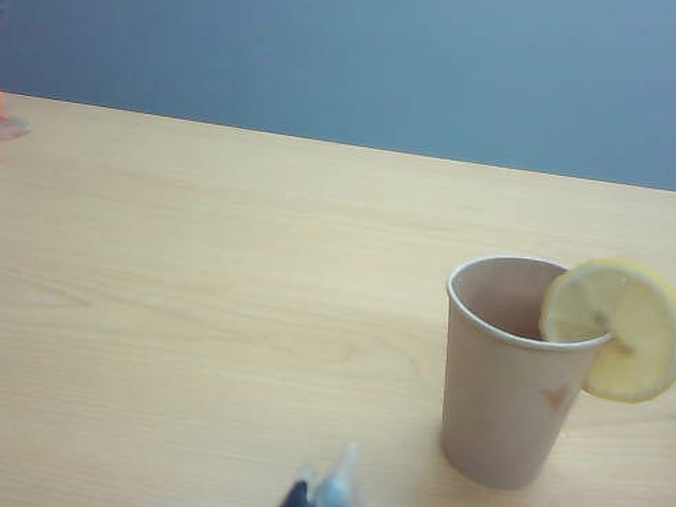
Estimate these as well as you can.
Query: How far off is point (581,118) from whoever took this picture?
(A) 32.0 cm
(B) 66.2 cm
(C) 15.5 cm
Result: B
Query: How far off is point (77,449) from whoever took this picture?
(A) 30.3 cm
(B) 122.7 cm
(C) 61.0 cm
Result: A
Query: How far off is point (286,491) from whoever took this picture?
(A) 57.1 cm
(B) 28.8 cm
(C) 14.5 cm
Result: B
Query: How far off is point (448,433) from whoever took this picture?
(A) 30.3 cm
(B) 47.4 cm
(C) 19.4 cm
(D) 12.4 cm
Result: A
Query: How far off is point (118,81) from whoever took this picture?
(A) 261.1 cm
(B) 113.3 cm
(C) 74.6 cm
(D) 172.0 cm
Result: C
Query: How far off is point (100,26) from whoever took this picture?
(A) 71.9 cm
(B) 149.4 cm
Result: A
